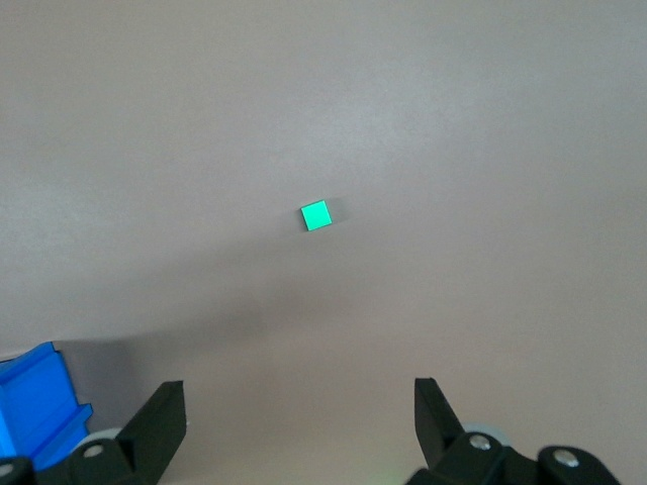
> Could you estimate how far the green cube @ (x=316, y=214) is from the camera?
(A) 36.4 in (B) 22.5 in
(B) 22.5 in
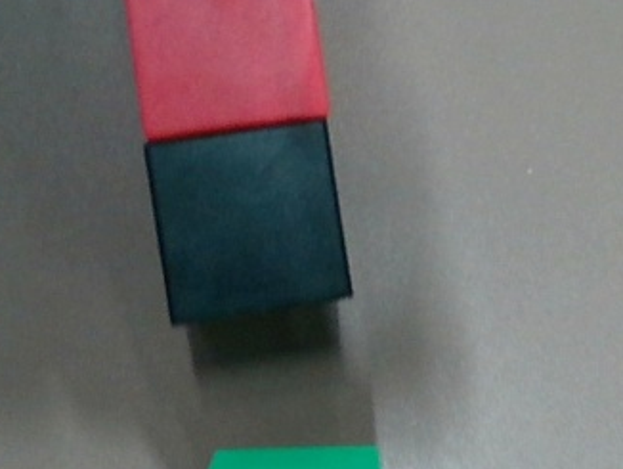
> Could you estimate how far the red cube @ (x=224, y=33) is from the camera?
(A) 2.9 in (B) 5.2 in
(B) 5.2 in
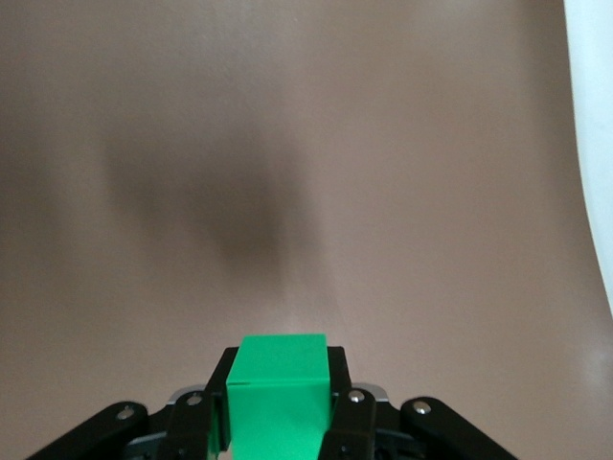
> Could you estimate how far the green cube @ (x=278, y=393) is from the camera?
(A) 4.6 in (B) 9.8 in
(A) 4.6 in
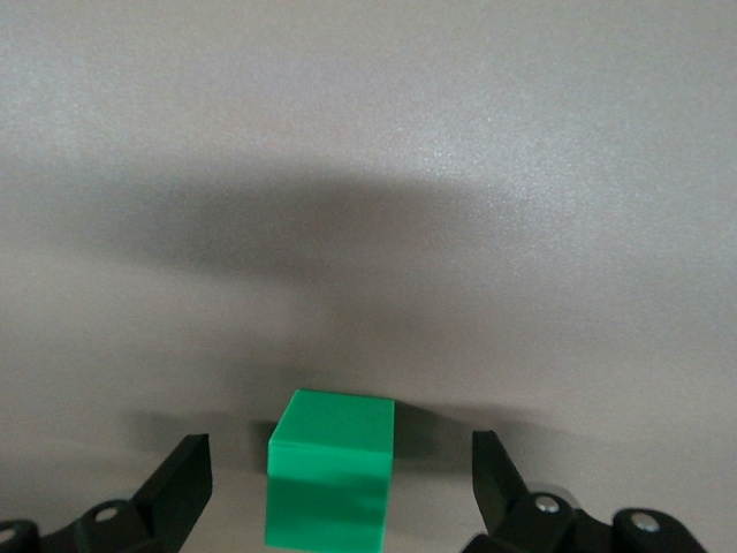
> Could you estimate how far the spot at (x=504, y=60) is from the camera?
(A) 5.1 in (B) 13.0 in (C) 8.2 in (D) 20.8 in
(A) 5.1 in
